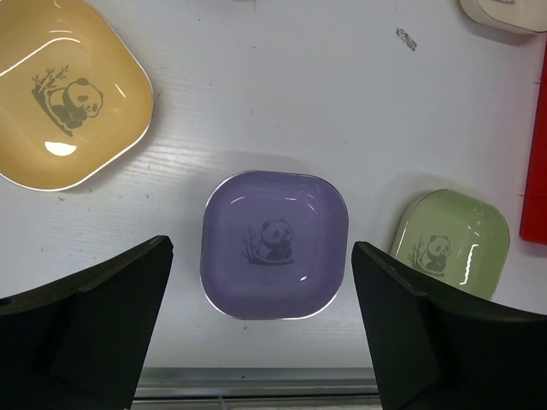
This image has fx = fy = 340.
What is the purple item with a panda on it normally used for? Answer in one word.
Serving
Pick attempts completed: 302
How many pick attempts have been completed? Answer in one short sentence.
302 pick attempts have been completed.
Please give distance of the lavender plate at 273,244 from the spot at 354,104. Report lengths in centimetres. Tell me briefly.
Between the lavender plate at 273,244 and the spot at 354,104, the distance is 17.5 centimetres.
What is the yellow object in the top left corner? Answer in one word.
Dish
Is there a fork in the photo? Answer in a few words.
No, there isn't one.
